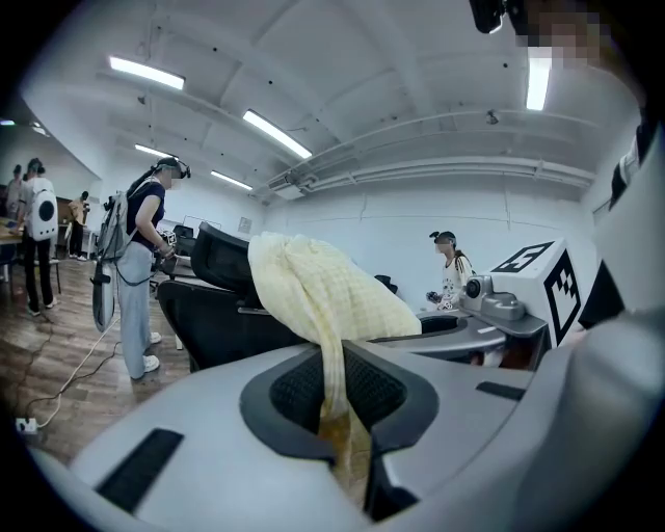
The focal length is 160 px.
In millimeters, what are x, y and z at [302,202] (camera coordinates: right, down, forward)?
(-812, -1733, 4062)

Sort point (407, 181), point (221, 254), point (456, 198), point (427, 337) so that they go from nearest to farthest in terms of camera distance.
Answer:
1. point (427, 337)
2. point (221, 254)
3. point (456, 198)
4. point (407, 181)

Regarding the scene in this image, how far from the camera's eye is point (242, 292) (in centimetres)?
31.6

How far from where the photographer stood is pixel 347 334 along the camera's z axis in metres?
0.10

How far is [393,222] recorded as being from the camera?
2.50m

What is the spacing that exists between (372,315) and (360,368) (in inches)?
1.59

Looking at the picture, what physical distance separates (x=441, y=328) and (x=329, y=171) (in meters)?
3.78

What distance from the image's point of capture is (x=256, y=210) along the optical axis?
16.463 feet

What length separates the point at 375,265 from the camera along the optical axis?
257.6cm

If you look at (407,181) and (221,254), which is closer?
(221,254)

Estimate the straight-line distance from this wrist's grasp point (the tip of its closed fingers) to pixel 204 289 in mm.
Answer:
330

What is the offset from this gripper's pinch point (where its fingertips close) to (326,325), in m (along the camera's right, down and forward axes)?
(-0.012, -0.014, -0.011)

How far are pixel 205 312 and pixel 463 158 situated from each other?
9.071ft

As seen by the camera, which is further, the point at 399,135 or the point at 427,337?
the point at 399,135

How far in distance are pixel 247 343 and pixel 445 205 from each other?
280.2cm

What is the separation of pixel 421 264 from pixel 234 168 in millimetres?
5112

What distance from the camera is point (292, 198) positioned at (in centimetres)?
412.0

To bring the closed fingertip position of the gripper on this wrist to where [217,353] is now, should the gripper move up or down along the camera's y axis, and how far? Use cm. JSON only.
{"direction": "down", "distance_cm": 22.4}

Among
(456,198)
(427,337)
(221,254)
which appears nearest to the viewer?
(427,337)

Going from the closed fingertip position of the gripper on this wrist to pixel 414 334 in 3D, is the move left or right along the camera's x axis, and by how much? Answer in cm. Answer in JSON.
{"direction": "right", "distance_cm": 6.0}

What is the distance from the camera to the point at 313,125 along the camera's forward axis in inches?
85.27

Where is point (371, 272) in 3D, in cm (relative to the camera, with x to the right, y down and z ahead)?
(65.5, 12.4, 259.6)

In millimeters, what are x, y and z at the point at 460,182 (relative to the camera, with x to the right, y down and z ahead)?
(2015, -1311, 1886)

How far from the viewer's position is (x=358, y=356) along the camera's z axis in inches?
3.22

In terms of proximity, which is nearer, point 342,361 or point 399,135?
point 342,361

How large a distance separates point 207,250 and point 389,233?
2597 millimetres

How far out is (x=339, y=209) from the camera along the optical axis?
326.6 cm
